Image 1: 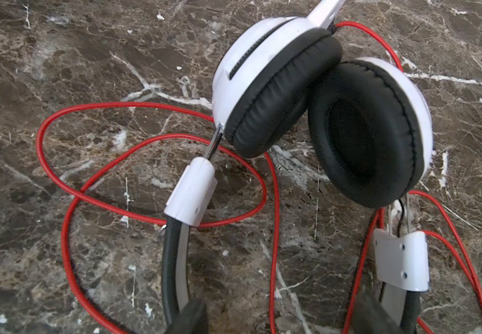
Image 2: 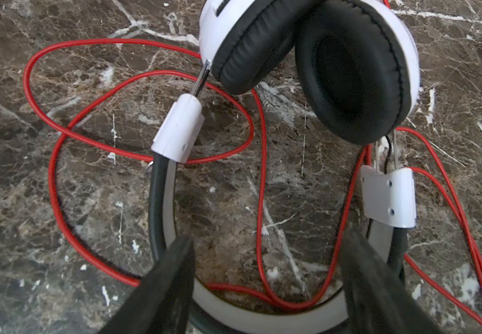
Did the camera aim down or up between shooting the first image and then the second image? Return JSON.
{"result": "down"}
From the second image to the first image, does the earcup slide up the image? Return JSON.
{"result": "no"}
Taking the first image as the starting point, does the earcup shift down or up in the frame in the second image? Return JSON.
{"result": "up"}
